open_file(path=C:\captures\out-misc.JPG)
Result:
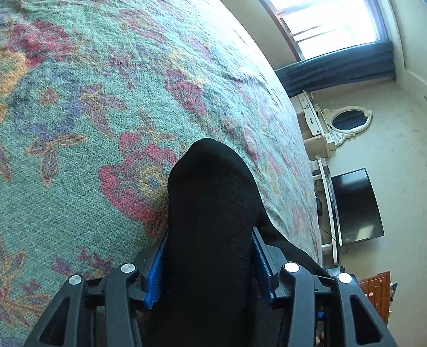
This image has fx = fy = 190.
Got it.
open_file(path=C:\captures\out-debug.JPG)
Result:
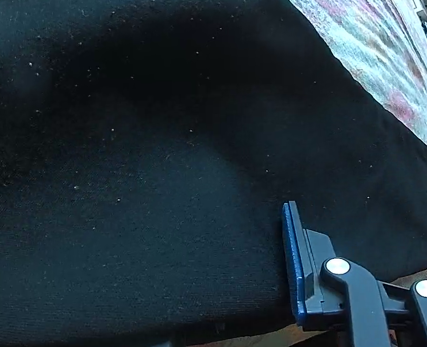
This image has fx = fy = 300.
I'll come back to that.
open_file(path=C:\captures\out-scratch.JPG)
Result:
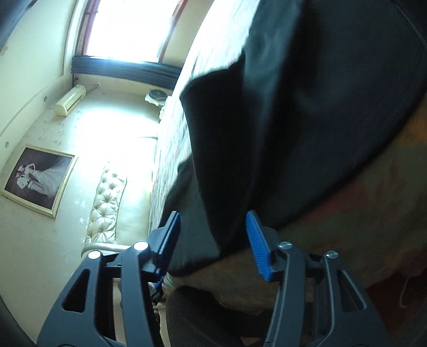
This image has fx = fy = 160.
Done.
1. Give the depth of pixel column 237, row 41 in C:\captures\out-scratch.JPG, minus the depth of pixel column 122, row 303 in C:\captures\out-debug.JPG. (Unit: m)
0.118 m
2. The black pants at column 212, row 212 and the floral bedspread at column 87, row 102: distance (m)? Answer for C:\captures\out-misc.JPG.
0.106 m
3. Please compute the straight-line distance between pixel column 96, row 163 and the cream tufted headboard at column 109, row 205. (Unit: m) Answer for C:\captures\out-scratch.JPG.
0.768 m
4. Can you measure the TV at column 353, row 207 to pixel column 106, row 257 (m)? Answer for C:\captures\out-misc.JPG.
2.168 m
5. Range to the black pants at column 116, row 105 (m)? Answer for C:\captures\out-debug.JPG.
0.097 m
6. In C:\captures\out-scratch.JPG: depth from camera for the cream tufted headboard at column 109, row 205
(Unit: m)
1.201 m
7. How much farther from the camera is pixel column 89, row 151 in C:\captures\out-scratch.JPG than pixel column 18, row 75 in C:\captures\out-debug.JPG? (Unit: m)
1.580 m
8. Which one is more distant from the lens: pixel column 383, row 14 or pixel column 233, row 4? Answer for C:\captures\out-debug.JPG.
Pixel column 383, row 14
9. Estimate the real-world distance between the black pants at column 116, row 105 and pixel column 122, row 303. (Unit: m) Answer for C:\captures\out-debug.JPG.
0.064 m
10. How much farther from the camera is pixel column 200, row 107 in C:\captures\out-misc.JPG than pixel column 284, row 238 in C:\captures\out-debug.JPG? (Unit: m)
0.094 m
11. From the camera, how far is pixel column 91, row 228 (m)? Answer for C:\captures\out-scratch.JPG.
1.030 m
